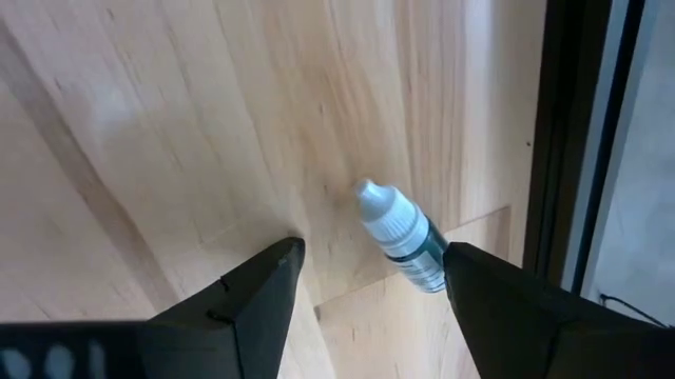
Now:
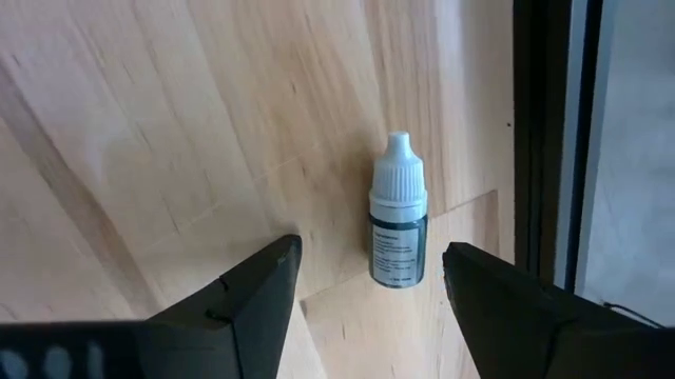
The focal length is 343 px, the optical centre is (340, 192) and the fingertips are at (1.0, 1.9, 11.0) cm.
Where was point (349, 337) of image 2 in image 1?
[358, 340]
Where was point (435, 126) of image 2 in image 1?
[456, 146]
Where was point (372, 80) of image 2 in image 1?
[398, 102]
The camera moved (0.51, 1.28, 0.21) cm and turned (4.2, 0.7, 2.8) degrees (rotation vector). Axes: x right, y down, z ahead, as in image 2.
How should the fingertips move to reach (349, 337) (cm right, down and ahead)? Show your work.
Same point in image 1: (358, 340)
Lens distortion: small
Corrected for the turn = (358, 340) rotated by (-4.2, -0.7, -2.8) degrees = (362, 370)
Parallax in y = 370 - 337 = 33 px
Pixels from centre = 370 - 192 = 178 px
Depth = (focal length * move down - pixels from centre * move ahead) / parallax = (343 * 1.28 - 178 * 0.21) / 33 = (439.04 - 37.38) / 33 = 401.66 / 33 = 12.2 cm
Right of the camera = (x - centre x) * depth / focal length = (349 - 340) * 12.2 / 343 = 0.3 cm
Down from the camera = (y - centre y) * depth / focal length = (337 - 192) * 12.2 / 343 = 5.2 cm
Offset = (right, down, depth) - fingertips = (0.3, 5.2, 12.2) - (1.0, 1.9, 11.0) = (-0.7, 3.3, 1.2) cm
Is that point where the fingertips would close? no
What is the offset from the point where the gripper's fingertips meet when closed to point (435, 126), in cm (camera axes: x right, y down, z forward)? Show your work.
Same point in image 1: (456, 146)
Lens distortion: small
Corrected for the turn = (456, 146) rotated by (-4.2, -0.7, -2.8) degrees = (449, 166)
Parallax in y = 166 - 126 = 40 px
Pixels from centre = 166 - 192 = -26 px
Depth = (focal length * move down - pixels from centre * move ahead) / parallax = (343 * 1.28 - (-26) * 0.21) / 40 = (439.04 - (-5.46)) / 40 = 444.5 / 40 = 11.1 cm
Right of the camera = (x - centre x) * depth / focal length = (435 - 340) * 11.1 / 343 = 3.1 cm
Down from the camera = (y - centre y) * depth / focal length = (126 - 192) * 11.1 / 343 = -2.1 cm
Offset = (right, down, depth) - fingertips = (3.1, -2.1, 11.1) - (1.0, 1.9, 11.0) = (2.1, -4.0, 0.1) cm
Is that point where the fingertips would close? no
